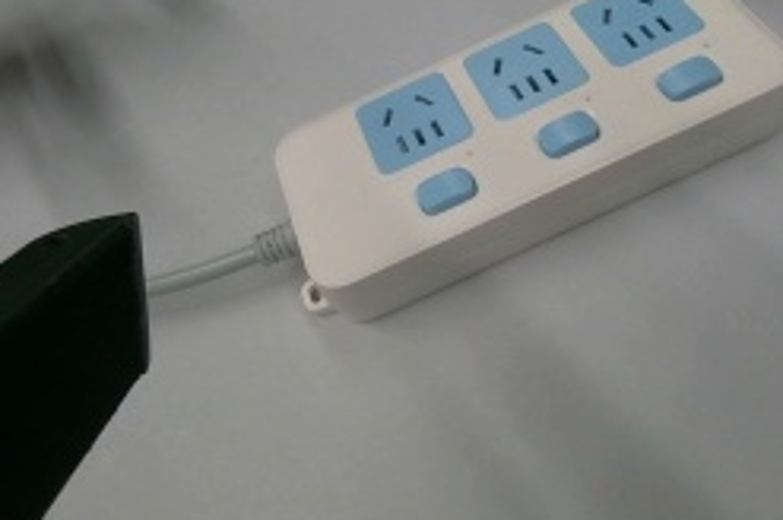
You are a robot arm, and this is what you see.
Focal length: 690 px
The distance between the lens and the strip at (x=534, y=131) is 22 centimetres.
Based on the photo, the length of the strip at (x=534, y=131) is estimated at 16 centimetres.
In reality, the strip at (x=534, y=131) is 7 centimetres wide.
